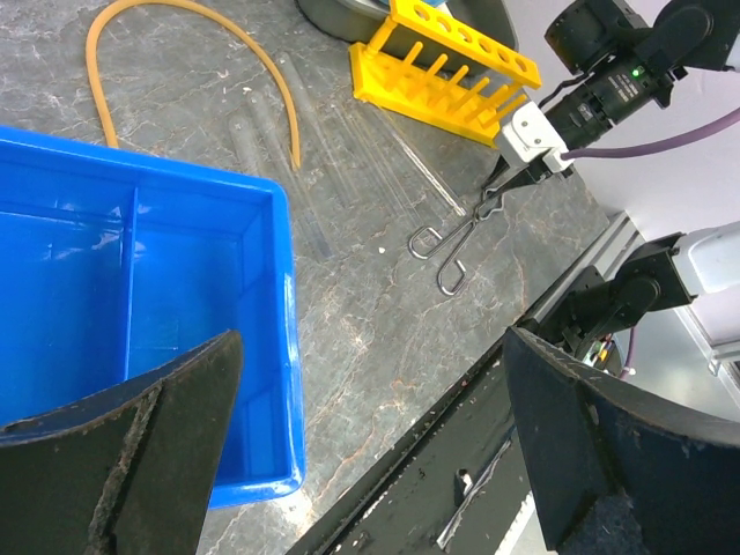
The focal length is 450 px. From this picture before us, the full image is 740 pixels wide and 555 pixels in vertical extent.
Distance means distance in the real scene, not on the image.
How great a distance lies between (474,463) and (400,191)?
288mm

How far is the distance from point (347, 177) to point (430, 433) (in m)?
0.262

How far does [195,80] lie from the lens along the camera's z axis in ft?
1.340

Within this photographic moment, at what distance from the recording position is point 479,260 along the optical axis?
532 millimetres

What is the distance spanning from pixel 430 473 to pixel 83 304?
0.301 m

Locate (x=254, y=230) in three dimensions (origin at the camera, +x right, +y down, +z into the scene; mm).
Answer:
(-89, -36, 333)

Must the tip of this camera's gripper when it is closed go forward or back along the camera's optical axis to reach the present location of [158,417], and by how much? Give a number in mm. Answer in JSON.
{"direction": "back", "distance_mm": 57}

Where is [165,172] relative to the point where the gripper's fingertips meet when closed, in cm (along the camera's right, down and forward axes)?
(-12.4, -8.2, 12.1)

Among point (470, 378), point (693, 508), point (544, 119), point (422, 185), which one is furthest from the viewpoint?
point (422, 185)

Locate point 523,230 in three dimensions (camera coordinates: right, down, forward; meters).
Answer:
(0.196, -0.065, 0.603)

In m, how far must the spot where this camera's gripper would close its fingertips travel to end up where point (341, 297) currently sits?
0.263

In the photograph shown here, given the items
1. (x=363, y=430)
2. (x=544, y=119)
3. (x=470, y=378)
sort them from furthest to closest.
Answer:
(x=470, y=378)
(x=544, y=119)
(x=363, y=430)

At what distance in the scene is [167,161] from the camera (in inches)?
10.69

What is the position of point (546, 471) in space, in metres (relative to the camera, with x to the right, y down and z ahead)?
(0.041, 0.047, 0.109)

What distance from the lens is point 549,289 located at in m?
0.601

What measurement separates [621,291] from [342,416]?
340 millimetres

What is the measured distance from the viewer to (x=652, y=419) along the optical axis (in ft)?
0.238

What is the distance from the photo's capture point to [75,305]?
0.291 meters

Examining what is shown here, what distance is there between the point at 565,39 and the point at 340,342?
14.44 inches

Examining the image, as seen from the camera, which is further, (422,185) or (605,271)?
(605,271)

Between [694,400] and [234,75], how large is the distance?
0.773 metres

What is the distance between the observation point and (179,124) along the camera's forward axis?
0.384 m

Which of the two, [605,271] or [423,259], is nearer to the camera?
[423,259]

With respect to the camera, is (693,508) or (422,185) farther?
(422,185)

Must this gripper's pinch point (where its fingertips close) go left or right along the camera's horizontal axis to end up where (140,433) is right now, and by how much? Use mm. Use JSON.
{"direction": "left", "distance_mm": 43}

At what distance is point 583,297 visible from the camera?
563mm

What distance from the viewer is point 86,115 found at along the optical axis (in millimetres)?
343
